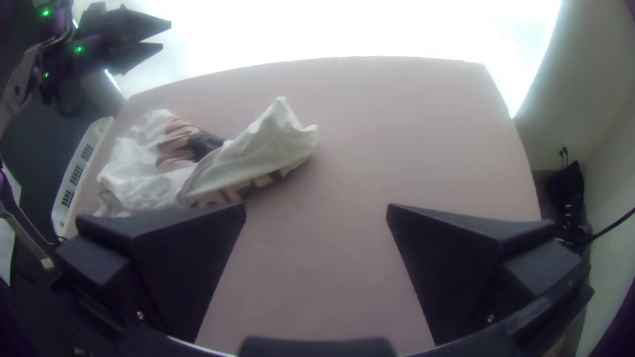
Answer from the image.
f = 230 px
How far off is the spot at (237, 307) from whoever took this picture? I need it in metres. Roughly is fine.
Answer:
0.24 metres
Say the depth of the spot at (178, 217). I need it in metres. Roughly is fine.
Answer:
0.06 metres
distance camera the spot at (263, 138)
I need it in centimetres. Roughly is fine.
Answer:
27 centimetres
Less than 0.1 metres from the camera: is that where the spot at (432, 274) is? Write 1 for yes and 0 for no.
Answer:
1
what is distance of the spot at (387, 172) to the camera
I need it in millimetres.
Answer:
312 millimetres
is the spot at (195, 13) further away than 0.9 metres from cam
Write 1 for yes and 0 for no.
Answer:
0
